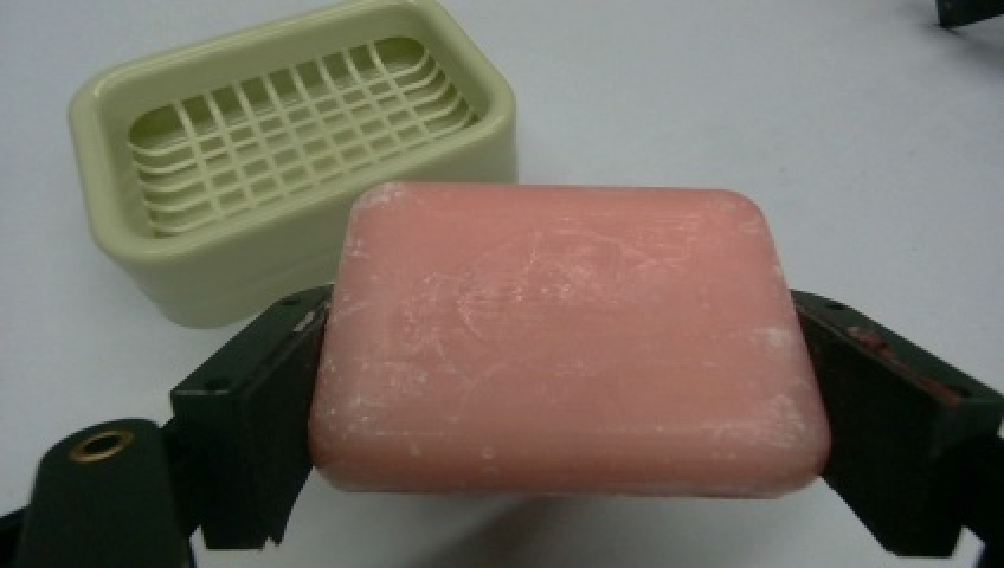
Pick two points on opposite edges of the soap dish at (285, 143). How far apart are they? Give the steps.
Actual size ≈ 11.8 cm
Opposite edges: (90, 217), (512, 99)
Apparent size = √((512 − 90)² + (217 − 99)²) = 438 px
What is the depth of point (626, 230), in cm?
8.4
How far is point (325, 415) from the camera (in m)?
0.07
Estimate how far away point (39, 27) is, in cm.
22.0
